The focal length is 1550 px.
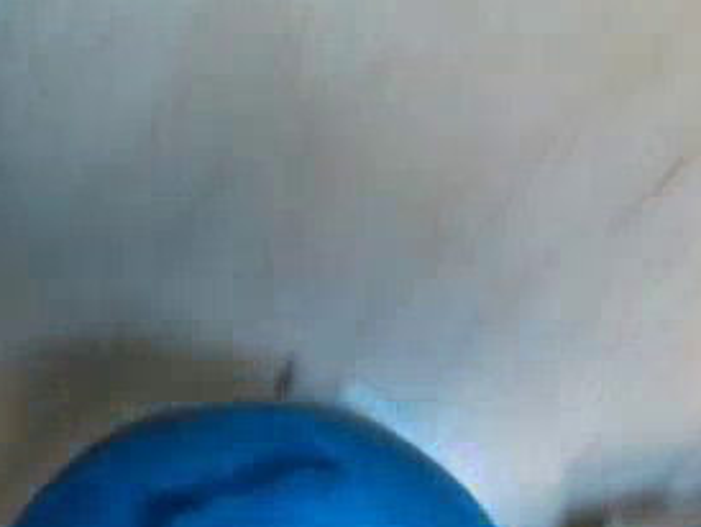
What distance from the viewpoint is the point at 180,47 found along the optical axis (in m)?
0.193

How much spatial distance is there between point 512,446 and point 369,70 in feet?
0.166

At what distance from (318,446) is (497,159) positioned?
85 mm

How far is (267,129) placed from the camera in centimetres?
19.5

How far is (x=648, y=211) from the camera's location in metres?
0.203

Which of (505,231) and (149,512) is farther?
(505,231)

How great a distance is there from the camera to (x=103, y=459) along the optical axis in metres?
0.121

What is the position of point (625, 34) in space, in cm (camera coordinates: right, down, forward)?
(3.4, -2.8, 20.3)

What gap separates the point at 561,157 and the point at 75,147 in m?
0.061

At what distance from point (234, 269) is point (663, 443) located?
6.0 cm

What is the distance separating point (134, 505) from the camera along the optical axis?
11.6 cm

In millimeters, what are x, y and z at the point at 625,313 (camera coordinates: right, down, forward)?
(35, 7, 202)

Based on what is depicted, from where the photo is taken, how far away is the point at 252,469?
0.118 meters

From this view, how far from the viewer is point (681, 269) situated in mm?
203

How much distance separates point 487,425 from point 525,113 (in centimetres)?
3.9

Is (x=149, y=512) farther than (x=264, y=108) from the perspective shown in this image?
No

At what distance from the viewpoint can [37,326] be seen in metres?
0.188

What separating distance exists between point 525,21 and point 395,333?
42 mm

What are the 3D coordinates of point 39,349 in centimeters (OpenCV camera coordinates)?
(-3.8, 1.0, 18.8)

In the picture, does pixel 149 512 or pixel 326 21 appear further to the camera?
pixel 326 21

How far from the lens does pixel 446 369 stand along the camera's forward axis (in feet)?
0.648
